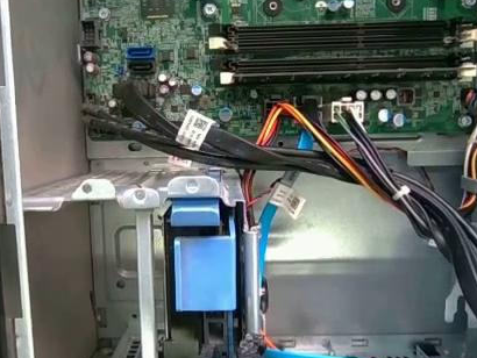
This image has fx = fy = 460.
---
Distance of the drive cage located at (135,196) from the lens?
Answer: 154 mm
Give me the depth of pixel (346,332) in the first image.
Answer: 328 mm
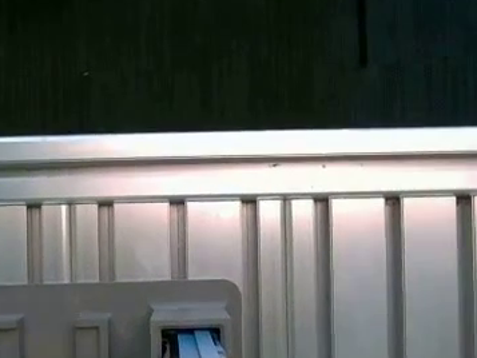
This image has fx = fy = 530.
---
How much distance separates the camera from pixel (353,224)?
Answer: 300 mm
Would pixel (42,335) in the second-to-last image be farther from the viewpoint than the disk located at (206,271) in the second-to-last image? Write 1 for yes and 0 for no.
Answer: 1
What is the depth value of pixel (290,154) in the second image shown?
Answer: 300 mm
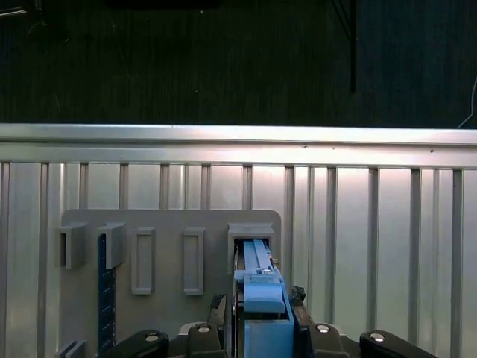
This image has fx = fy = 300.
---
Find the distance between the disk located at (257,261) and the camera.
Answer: 183 mm
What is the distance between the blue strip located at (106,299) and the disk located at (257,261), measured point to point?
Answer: 159 mm
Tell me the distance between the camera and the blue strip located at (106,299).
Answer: 259 mm
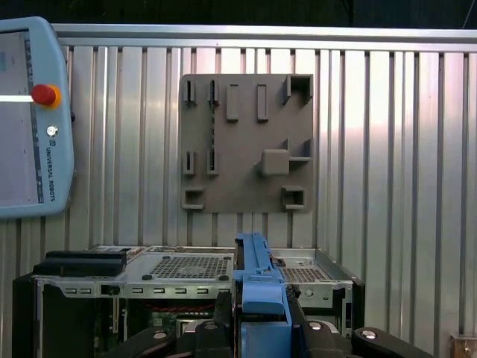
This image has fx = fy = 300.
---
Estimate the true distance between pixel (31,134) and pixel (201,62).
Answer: 277 mm
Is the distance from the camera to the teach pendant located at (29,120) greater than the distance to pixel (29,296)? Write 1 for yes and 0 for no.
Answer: 1
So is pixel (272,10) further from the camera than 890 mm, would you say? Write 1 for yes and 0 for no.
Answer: 1
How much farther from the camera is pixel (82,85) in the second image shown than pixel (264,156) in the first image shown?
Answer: 872 mm
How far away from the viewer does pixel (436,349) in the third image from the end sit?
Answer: 298 mm
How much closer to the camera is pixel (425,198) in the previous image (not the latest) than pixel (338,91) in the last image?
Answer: 190 mm
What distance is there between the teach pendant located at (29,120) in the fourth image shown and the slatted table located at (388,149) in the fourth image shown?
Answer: 550 mm
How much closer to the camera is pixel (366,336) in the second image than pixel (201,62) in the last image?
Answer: 173 mm
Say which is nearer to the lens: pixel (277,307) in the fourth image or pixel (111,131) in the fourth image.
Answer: pixel (277,307) in the fourth image
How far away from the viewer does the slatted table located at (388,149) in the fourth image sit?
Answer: 468 mm
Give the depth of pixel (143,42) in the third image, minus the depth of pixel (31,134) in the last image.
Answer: 677 mm
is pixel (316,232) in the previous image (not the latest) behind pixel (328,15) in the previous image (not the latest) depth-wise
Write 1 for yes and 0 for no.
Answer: 0
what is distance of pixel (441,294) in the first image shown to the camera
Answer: 328 mm
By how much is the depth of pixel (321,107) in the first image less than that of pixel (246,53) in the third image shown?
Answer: 818 mm
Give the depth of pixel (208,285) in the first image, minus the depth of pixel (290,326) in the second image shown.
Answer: -132 mm
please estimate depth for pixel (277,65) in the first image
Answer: 280 mm
